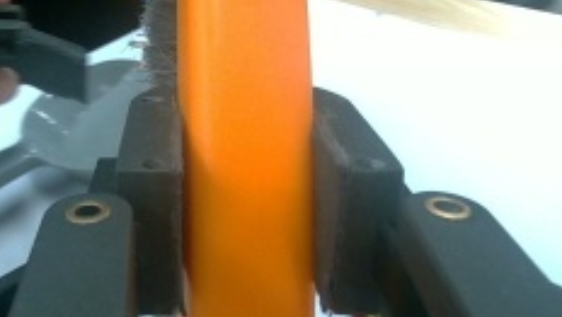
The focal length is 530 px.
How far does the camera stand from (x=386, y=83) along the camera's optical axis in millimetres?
416

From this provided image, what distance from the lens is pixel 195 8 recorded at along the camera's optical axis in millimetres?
81

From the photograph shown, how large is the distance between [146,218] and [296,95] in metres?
0.032

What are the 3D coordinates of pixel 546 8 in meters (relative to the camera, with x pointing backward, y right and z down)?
(-1.827, 0.844, -0.488)

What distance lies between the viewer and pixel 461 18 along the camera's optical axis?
50.2 centimetres

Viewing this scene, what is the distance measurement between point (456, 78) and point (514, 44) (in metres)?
0.077

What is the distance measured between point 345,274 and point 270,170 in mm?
20

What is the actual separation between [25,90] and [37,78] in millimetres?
296

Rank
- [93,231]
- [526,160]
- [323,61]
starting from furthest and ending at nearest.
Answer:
[323,61], [526,160], [93,231]

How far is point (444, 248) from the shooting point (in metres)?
0.069

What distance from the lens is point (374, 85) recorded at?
414 mm

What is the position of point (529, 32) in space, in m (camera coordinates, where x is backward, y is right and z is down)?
(-0.467, 0.202, -0.105)

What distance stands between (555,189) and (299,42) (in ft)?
0.891

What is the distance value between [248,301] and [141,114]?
0.120 feet

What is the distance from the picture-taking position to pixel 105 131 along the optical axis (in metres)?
0.404

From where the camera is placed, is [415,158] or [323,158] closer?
[323,158]

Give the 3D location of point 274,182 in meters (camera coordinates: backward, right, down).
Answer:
(-0.086, -0.001, 0.004)

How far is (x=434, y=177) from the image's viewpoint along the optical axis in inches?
13.00

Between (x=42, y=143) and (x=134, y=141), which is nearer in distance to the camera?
(x=134, y=141)

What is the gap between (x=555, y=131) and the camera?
0.351 meters

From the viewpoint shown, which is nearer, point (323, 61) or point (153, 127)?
point (153, 127)

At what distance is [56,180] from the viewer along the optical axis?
367mm

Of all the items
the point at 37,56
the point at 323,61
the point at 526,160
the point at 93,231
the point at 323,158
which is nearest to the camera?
the point at 93,231
